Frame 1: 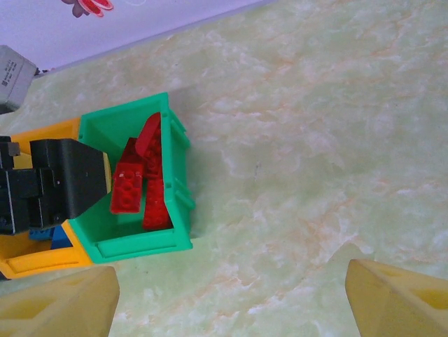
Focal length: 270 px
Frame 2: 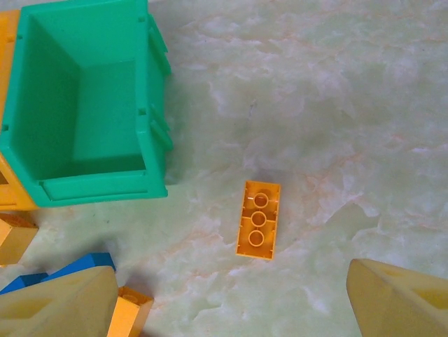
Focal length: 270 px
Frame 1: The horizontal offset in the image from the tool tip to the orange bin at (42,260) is 22.1 cm to the left.
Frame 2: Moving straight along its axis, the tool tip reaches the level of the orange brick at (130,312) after 7.8 cm.
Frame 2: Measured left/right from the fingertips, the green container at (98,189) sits 11.4 cm to the left.
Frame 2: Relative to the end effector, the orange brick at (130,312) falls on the left.
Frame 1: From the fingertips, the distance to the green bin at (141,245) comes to 23.6 cm.
